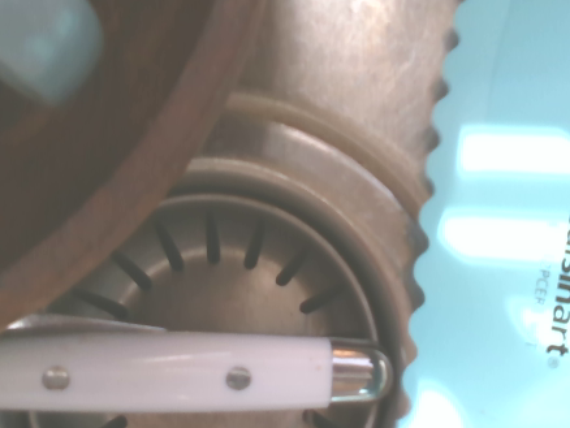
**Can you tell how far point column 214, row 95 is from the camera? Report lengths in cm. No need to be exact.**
About 12 cm.

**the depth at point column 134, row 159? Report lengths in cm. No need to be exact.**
About 12 cm.

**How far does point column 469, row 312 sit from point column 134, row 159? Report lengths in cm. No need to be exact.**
About 8 cm.

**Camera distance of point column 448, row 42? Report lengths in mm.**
About 174 mm.

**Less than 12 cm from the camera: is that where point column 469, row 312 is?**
No.

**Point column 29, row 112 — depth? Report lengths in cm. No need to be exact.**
About 15 cm.

